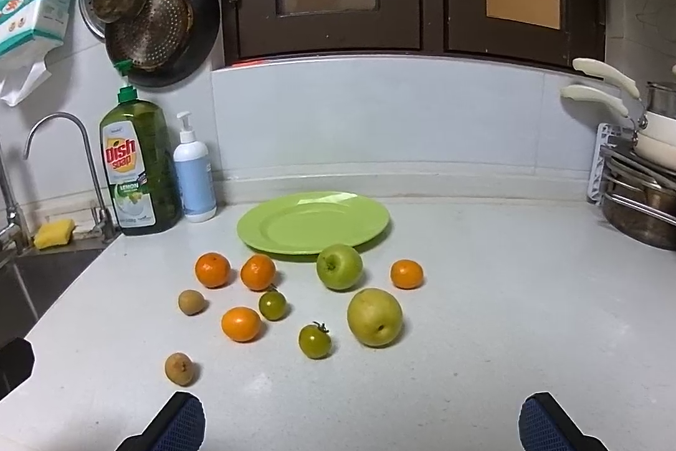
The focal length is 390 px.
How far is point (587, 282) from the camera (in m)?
0.428
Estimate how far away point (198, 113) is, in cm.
59.3
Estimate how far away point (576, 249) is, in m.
0.502
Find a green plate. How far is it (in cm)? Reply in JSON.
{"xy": [299, 224], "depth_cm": 56.9}
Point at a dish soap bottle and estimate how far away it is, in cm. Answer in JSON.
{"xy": [133, 131], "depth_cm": 48.3}
